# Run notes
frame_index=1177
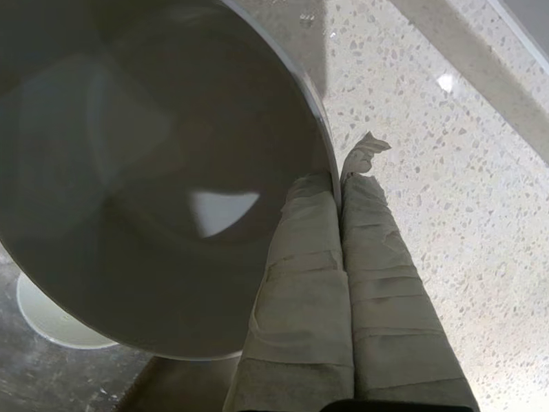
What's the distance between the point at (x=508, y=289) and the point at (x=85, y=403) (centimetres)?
Just about 45 centimeters.
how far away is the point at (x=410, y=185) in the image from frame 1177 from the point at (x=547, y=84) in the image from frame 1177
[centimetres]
Just about 9 centimeters.
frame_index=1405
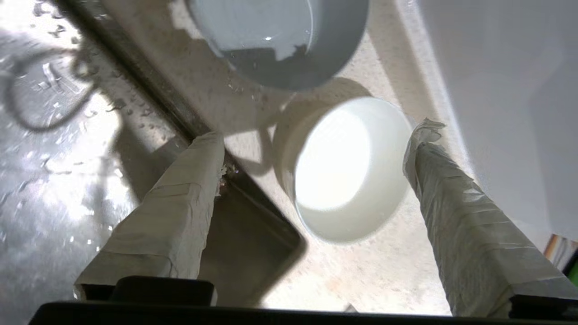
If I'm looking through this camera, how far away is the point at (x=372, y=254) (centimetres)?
The camera is 33 centimeters from the point at (x=372, y=254).
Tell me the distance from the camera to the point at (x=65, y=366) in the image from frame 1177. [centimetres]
I'd estimate 47 centimeters.
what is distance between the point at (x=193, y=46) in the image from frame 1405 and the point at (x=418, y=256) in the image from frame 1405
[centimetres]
Close to 34 centimeters.
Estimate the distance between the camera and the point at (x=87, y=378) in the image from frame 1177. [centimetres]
Its depth is about 48 centimeters.
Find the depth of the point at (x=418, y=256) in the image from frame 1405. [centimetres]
36 centimeters, roughly.
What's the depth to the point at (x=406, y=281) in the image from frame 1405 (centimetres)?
Its depth is about 36 centimeters.
